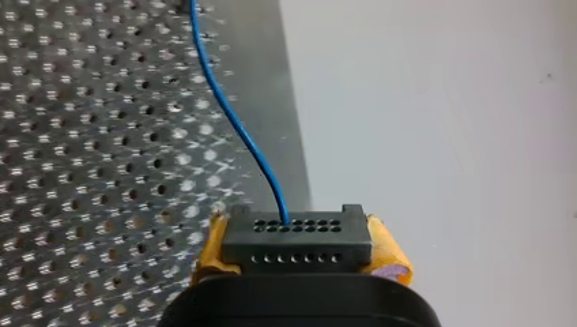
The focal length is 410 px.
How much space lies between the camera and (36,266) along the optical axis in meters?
0.285

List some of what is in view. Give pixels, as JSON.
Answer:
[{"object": "connector", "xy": [297, 236]}]

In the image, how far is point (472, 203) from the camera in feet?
1.153

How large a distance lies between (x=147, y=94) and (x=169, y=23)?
5.7 centimetres

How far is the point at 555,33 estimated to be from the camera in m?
0.378

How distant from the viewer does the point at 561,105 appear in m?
0.376

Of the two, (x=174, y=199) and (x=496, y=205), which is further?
(x=496, y=205)

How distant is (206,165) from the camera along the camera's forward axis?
1.015 feet

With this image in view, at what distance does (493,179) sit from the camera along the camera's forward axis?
0.356m

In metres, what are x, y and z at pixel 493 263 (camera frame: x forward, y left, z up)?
(0.352, -0.174, -0.076)

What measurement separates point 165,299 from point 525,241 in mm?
304

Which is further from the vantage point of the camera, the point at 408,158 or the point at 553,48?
the point at 553,48

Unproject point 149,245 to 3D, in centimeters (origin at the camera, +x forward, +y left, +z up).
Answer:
(29.9, 10.3, -5.1)

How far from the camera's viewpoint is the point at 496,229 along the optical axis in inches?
13.94

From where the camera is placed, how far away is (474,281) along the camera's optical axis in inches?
13.70

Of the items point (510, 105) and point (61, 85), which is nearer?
point (61, 85)

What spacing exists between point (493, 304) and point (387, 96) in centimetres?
19.8

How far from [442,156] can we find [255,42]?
0.596 ft
